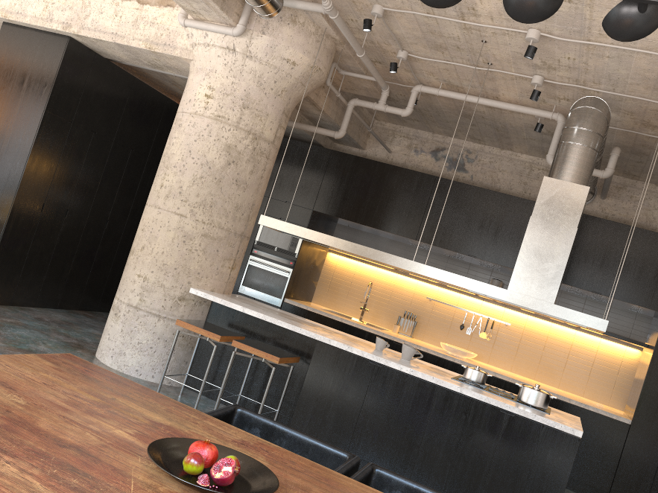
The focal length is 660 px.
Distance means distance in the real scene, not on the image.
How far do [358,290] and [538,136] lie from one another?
3.24 meters

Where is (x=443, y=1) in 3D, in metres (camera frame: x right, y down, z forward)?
(0.39, -0.83, 2.23)

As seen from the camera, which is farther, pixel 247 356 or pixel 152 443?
pixel 247 356

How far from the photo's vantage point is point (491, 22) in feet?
17.4

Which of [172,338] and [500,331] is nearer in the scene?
[172,338]

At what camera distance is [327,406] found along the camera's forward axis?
17.9 ft

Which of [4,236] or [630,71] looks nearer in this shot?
[630,71]

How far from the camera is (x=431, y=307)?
29.8 ft

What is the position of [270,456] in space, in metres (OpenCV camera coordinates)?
(-0.22, 0.81, 2.53)

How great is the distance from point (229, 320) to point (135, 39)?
118 inches

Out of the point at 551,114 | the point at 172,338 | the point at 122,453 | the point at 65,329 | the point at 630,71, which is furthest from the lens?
the point at 65,329

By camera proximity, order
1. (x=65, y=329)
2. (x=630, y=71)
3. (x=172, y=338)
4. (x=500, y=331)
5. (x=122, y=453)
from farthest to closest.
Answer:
1. (x=500, y=331)
2. (x=65, y=329)
3. (x=172, y=338)
4. (x=630, y=71)
5. (x=122, y=453)

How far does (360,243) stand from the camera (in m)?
9.54

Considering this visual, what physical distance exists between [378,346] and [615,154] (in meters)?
2.99

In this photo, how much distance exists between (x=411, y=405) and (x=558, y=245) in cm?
175

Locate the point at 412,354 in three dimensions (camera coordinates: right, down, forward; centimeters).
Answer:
(73, 94, 579)

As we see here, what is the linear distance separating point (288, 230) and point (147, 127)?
359cm

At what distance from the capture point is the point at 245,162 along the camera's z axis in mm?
6287

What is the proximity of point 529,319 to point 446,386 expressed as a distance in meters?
3.85

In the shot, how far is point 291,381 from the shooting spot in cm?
596

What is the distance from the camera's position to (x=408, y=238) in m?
8.32

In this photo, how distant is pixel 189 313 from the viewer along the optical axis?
6.21 meters

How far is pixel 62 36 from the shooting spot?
23.5 ft
